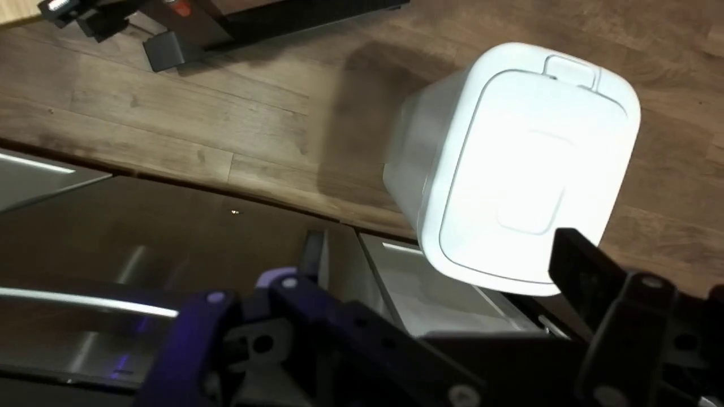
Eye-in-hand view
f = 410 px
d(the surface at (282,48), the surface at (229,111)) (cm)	21.9
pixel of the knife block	Not in the image.
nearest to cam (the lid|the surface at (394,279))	lid
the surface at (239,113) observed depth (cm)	113.0
